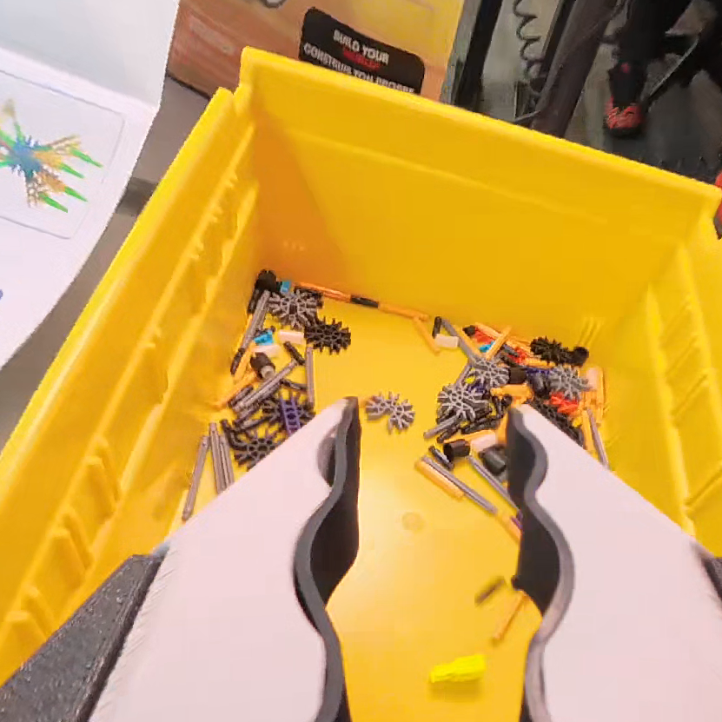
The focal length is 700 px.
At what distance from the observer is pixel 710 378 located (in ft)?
0.868

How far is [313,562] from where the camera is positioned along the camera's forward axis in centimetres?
9.3

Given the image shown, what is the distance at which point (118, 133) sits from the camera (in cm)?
29.8

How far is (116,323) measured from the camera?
0.210 meters

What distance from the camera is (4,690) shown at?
76 millimetres

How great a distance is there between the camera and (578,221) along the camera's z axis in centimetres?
33.2

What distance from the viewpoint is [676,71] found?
2.245 meters
